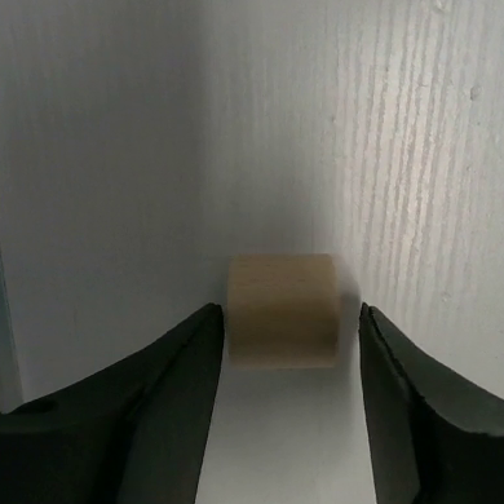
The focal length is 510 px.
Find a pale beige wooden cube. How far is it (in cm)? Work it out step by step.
Pixel: (281, 299)
Endpoints: (283, 255), (283, 367)
Size in the image = 367 - 255 = 112 px
Actual size ~ 3.1 cm
Distance from the camera = focal length * actual size / size in the image = 510 * 3.1 / 112 = 14.1 cm
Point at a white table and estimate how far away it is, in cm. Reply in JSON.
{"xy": [480, 137], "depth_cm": 14.4}
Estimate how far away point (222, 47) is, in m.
0.13
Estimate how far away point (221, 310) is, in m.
0.15
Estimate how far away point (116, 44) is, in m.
0.13
